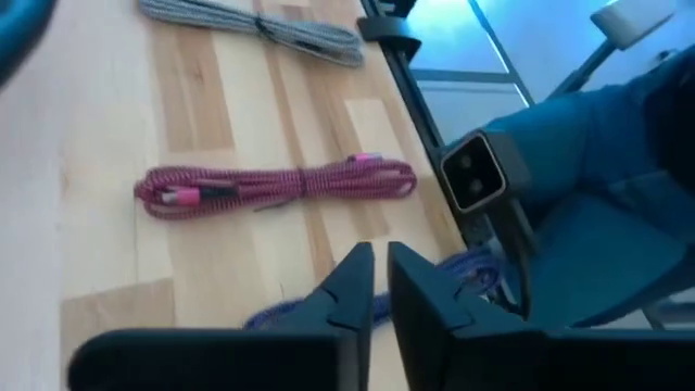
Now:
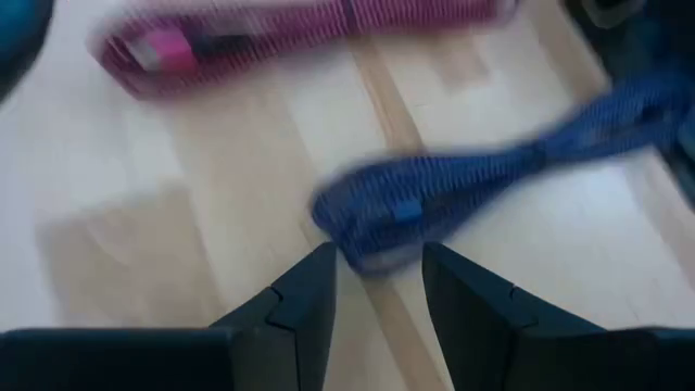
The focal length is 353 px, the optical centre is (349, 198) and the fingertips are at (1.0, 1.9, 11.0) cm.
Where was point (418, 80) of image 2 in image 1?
[342, 231]
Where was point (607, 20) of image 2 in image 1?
[464, 206]
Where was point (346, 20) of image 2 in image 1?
[301, 187]
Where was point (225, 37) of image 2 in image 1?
[220, 188]
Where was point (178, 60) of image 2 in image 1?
[188, 200]
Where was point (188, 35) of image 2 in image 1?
[199, 186]
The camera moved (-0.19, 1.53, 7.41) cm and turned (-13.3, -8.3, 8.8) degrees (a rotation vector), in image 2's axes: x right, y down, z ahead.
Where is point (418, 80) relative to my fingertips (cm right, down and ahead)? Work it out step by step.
In image 1: (342, 231)
Lens distortion: small
With the camera's turn undone = (342, 231) rotated by (13.3, 8.3, -8.8) degrees = (392, 145)
Disparity in y = 145 − 80 = 65 px
Pixels from centre = 145 − 198 = -53 px
Depth = (focal length × move down − pixels from centre × move ahead) / disparity = (353 × 1.53 − (-53) × 7.41) / 65 = (540.09 − (-392.73)) / 65 = 932.82 / 65 = 14.4 cm
Right of the camera = (x − centre x) × depth / focal length = (418 − 349) × 14.4 / 353 = 2.8 cm
Down from the camera = (y − centre y) × depth / focal length = (80 − 198) × 14.4 / 353 = -4.8 cm
From the fingertips = (right, down, depth) − fingertips = (2.8, -4.8, 14.4) − (1.0, 1.9, 11.0) = (1.8, -6.7, 3.4) cm
Between the fingers? no
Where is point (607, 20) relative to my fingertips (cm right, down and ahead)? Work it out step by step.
In image 1: (464, 206)
Lens distortion: small
With the camera's turn undone = (464, 206) rotated by (13.3, 8.3, -8.8) degrees = (521, 97)
Disparity in x = 521 − 607 = -86 px
Pixels from centre = 521 − 349 = 172 px
Depth = (focal length × move right − pixels from centre × move ahead) / disparity = (353 × (-0.19) − 172 × 7.41) / (-86) = (-67.07 − 1274.52) / (-86) = -1341.59 / (-86) = 15.6 cm
Right of the camera ≈ 11.6 cm
Down from the camera ≈ -8.0 cm
From the fingertips = (right, down, depth) − fingertips = (11.6, -8.0, 15.6) − (1.0, 1.9, 11.0) = (10.6, -9.9, 4.6) cm
Between the fingers? no
